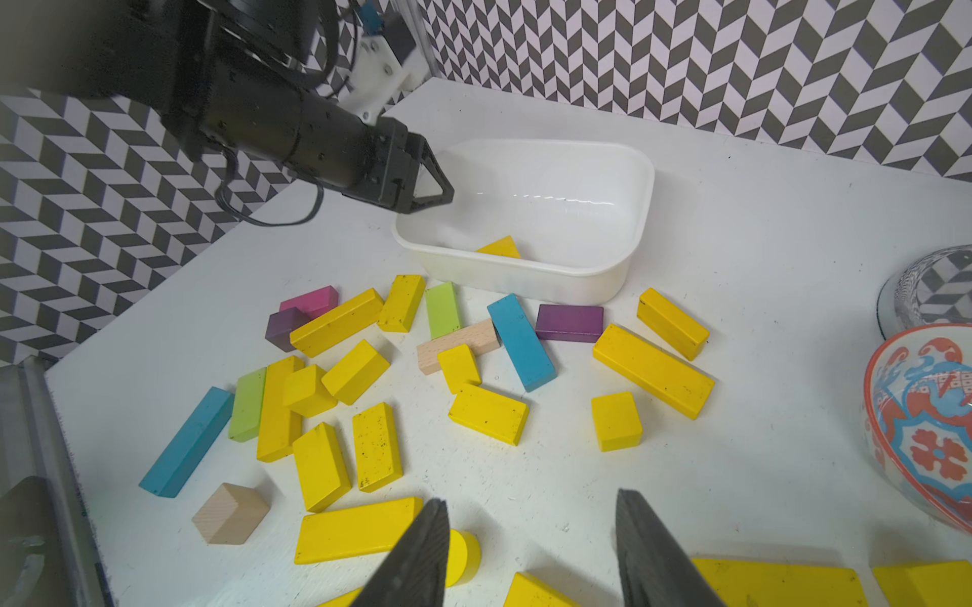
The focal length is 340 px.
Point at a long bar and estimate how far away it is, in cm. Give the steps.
Pixel: (653, 371)
Edges: (642, 387), (664, 351)
Apparent span = √((664 − 642)² + (387 − 351)²) = 42 px
Real span ≈ 3.3 cm
Depth = focal length × real span / apparent span = 340 × 3.3 / 42 = 26.7 cm
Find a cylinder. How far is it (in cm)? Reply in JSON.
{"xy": [466, 557], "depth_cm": 21.6}
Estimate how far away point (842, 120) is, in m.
0.35
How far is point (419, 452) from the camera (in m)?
0.28
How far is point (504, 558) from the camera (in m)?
0.23
